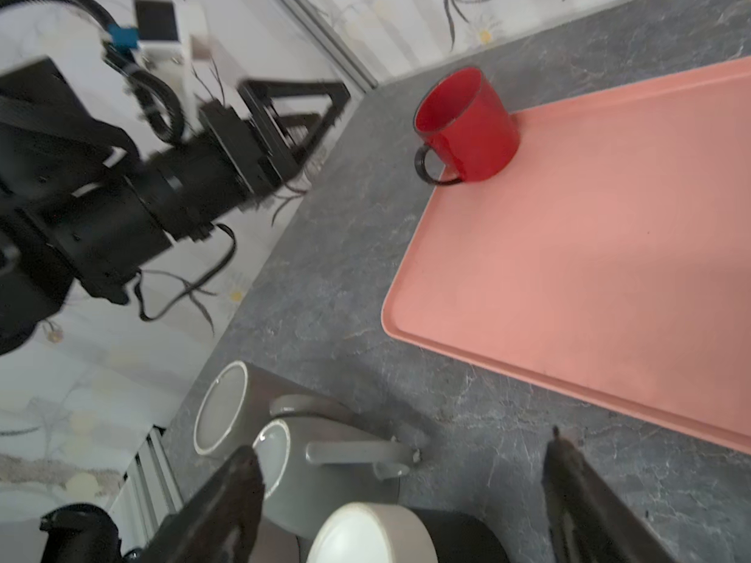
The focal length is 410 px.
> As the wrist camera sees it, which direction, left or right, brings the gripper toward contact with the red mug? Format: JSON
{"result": "right"}
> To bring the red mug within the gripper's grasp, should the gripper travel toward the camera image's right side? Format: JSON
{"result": "yes"}
